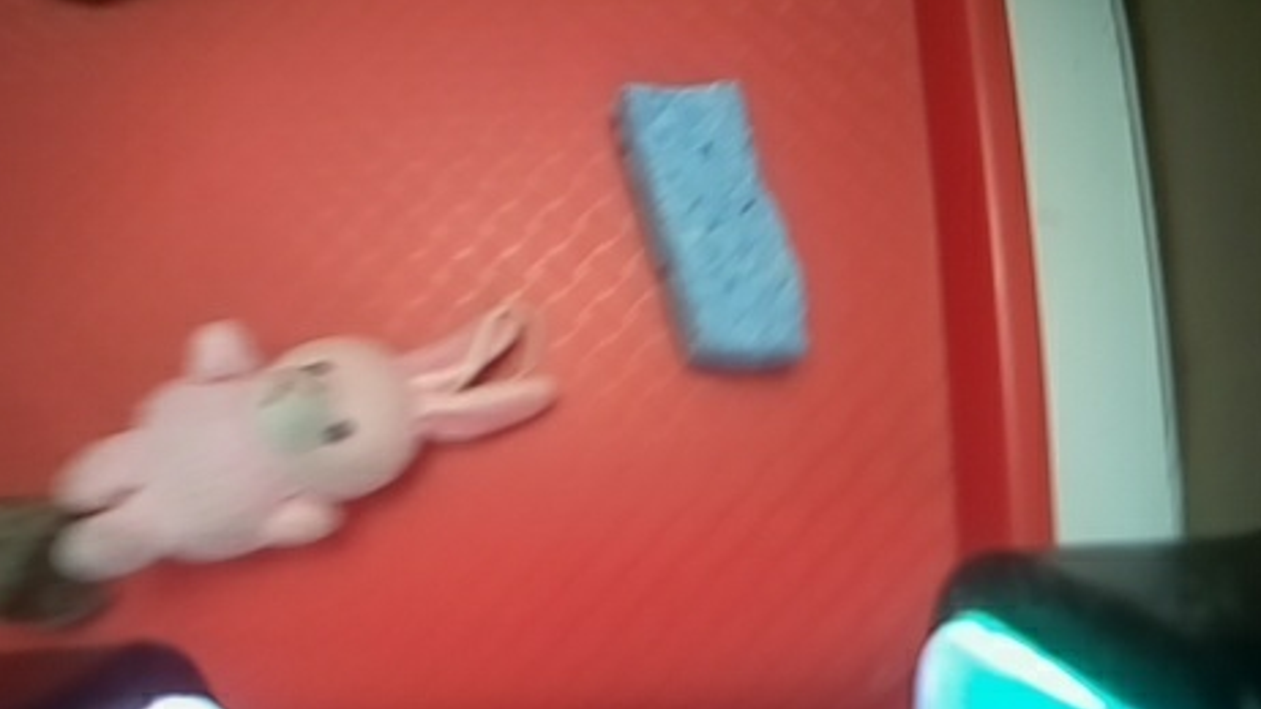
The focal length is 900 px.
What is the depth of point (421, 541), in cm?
20.9
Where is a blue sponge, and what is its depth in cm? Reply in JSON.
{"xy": [711, 219], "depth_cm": 19.6}
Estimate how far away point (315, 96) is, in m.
0.219
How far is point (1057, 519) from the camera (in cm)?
21.1
